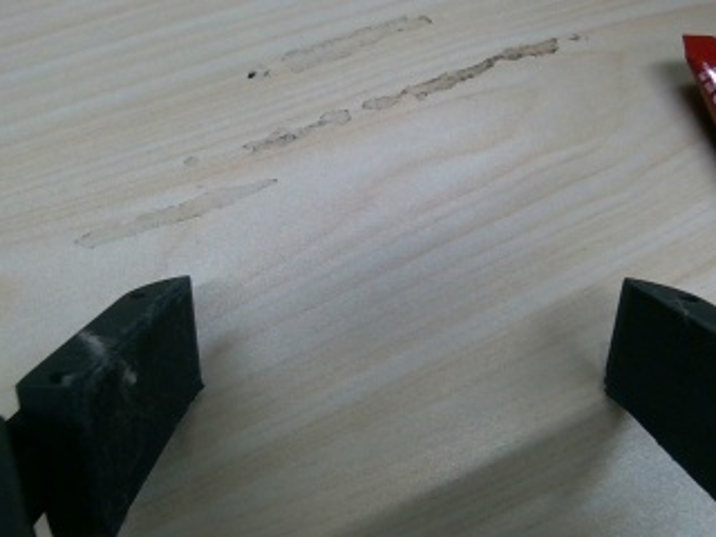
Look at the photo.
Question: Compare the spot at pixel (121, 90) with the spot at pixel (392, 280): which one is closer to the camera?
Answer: The spot at pixel (392, 280)

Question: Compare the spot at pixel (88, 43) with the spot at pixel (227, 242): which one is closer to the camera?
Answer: The spot at pixel (227, 242)

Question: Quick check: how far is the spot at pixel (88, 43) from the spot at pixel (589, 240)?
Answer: 5.8 inches

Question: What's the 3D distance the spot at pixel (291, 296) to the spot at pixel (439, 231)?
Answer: 1.5 inches

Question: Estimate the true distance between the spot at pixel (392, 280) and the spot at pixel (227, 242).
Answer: 1.6 inches

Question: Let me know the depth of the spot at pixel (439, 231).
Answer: 4.5 inches

